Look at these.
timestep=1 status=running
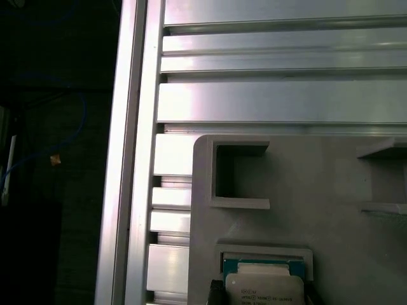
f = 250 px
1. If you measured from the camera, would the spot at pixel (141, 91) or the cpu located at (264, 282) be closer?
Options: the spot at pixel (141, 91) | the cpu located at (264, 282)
the cpu located at (264, 282)
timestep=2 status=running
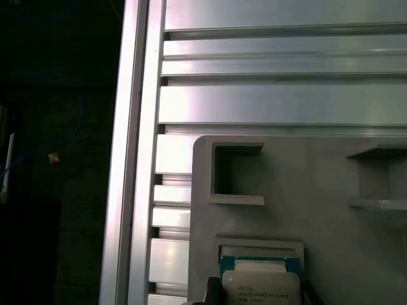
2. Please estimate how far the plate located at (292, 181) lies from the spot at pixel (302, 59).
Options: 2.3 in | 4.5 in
4.5 in
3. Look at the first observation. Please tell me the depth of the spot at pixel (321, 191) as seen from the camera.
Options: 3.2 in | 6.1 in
6.1 in
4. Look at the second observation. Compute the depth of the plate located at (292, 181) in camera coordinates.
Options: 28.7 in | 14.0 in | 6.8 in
6.8 in
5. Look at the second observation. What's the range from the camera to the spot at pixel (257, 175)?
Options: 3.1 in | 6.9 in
6.9 in
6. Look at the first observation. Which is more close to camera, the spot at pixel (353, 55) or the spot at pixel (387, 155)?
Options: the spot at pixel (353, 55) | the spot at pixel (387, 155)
the spot at pixel (387, 155)
